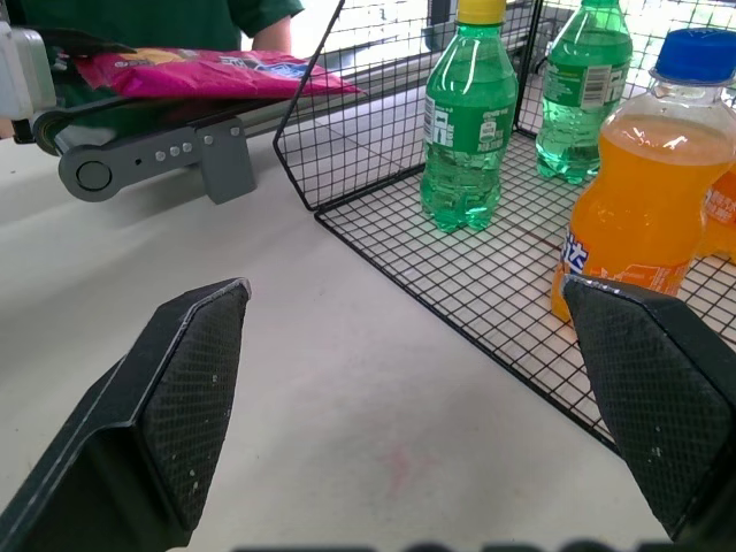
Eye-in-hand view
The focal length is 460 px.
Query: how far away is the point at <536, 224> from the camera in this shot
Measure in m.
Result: 0.357
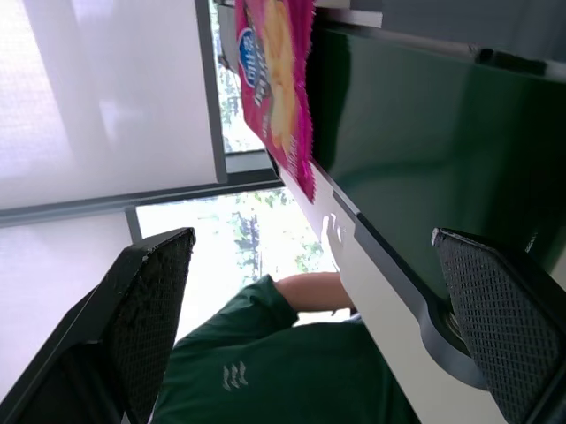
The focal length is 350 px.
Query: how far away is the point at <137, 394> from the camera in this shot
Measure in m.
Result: 0.065
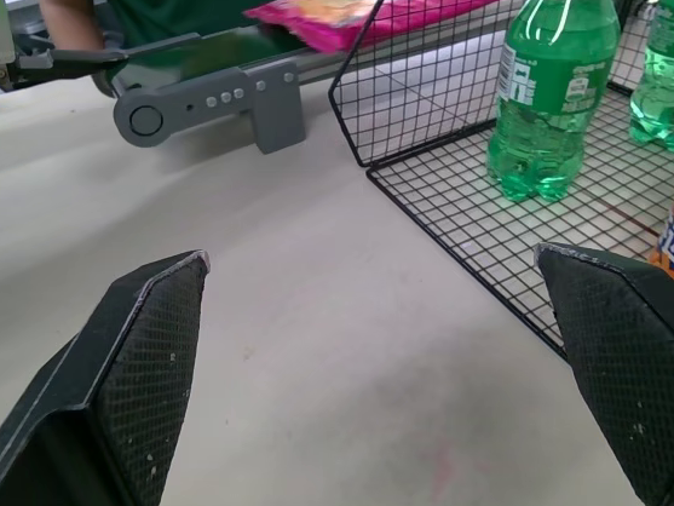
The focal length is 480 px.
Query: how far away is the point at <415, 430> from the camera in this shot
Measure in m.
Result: 0.212
